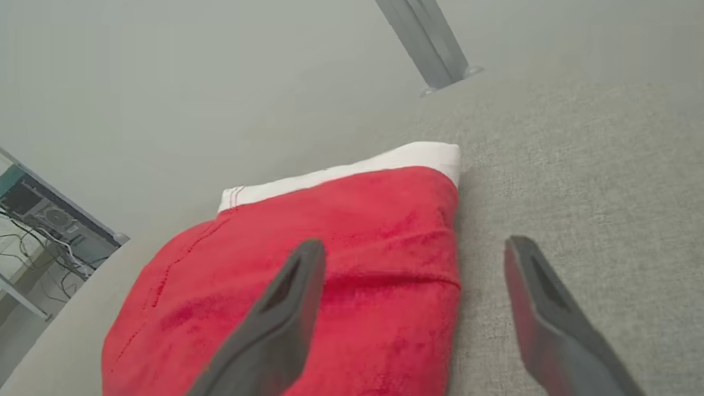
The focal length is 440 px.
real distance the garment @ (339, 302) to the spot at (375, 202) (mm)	52
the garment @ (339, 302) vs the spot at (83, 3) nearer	garment @ (339, 302)
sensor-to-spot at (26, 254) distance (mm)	1823
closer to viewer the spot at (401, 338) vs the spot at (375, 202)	spot at (401, 338)
